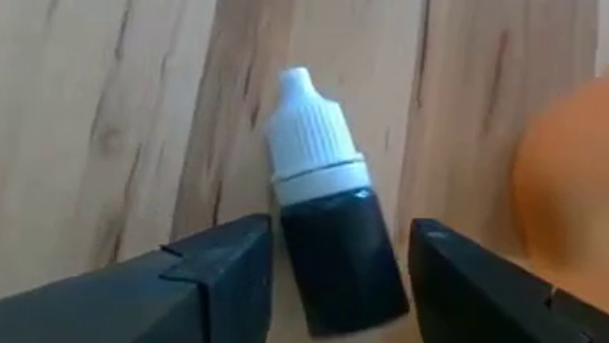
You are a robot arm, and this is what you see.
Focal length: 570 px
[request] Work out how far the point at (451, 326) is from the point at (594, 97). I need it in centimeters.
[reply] The Euclidean distance from the point at (451, 326) to the point at (594, 97) measures 5.7cm.
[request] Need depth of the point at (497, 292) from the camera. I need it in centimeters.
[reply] The camera sees the point at (497, 292) at a depth of 7.5cm.
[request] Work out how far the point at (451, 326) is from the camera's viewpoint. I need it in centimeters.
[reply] From the lens, the point at (451, 326) is about 8.6cm away.
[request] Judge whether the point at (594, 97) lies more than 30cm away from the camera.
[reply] Nope.
